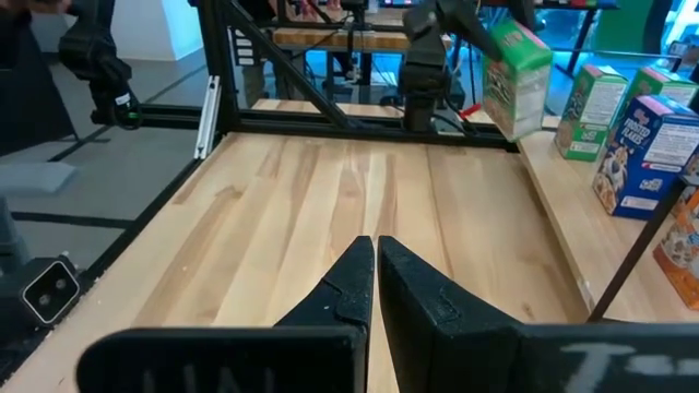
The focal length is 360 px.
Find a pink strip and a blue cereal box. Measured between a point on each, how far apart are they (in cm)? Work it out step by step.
Pink strip: pixel (656, 107), depth ≈ 36.6 cm
Blue cereal box: pixel (653, 143), depth ≈ 35.9 cm
Difference across the image ≈ 3.9 cm
Depth difference = 36.6 − 35.9 = 0.7 cm
Distance = √(difference across the image² + depth difference²) = √(3.9² + 0.7²) = 4.0 cm
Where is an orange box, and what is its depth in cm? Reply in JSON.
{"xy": [675, 252], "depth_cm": 33.0}
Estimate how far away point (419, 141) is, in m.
0.66
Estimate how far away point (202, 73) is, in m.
3.49
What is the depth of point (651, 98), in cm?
38.7
